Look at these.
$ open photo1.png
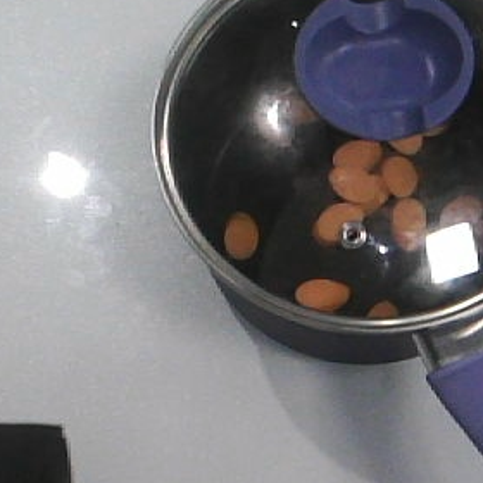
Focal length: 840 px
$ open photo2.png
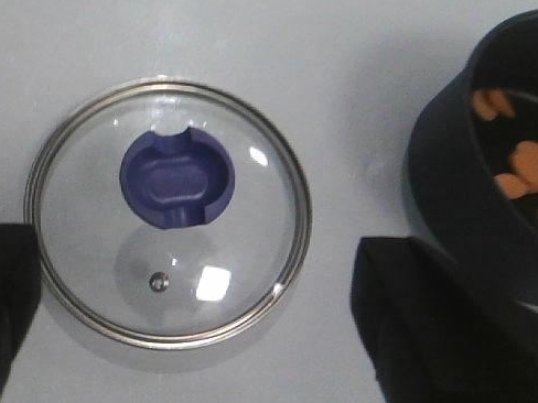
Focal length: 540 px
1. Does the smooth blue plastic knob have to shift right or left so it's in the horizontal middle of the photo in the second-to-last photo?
left
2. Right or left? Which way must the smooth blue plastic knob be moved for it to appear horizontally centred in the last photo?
right
